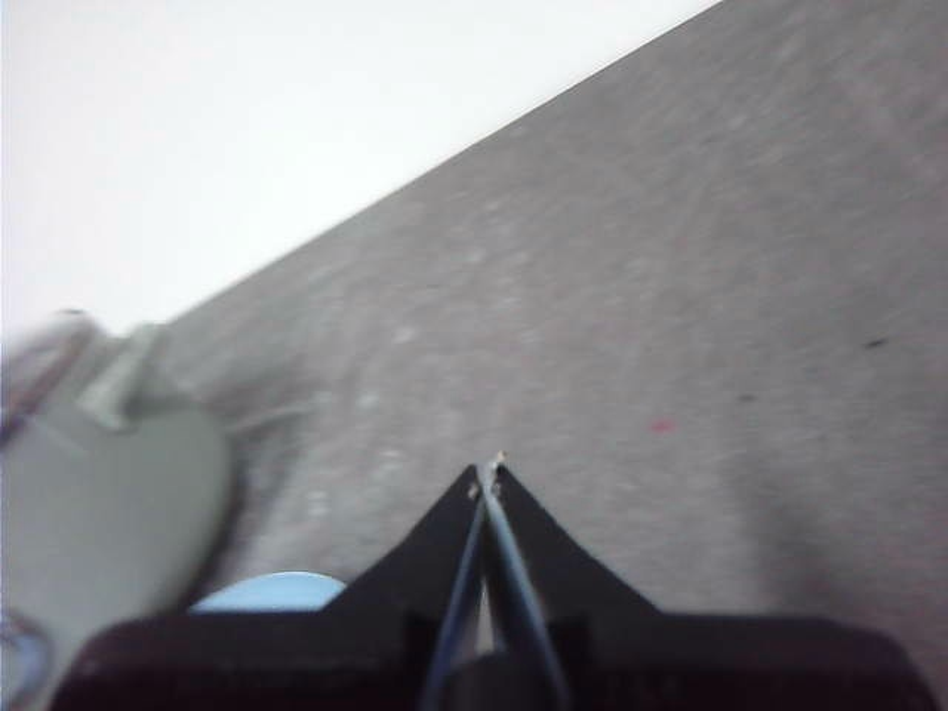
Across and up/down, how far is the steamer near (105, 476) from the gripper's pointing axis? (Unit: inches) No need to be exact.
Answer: left by 7in, down by 4in
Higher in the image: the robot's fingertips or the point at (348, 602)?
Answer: the robot's fingertips
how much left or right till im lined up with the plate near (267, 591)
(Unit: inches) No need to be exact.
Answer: left by 4in
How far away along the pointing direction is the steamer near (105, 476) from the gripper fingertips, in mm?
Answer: 177mm
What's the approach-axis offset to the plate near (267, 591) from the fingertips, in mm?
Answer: 140mm
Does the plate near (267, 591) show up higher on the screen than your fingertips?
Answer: no
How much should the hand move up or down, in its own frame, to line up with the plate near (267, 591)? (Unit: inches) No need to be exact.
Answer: down by 6in
